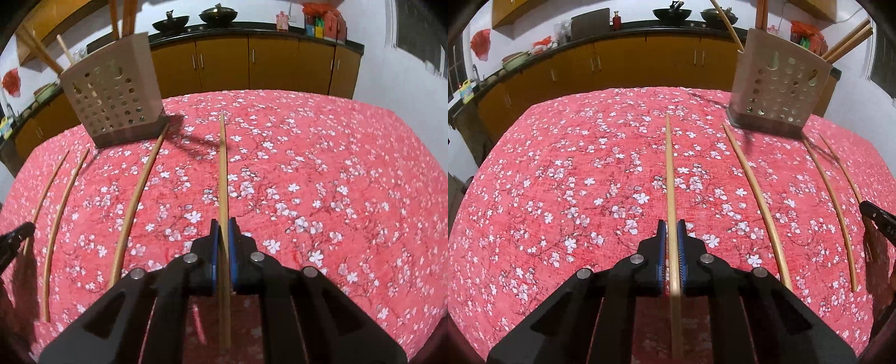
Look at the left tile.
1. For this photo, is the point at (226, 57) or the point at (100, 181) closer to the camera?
point at (100, 181)
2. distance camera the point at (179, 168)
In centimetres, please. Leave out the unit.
17.8
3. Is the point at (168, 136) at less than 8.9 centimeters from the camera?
no
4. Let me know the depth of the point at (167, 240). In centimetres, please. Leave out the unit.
12.7
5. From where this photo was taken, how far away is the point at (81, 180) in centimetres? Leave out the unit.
18.0
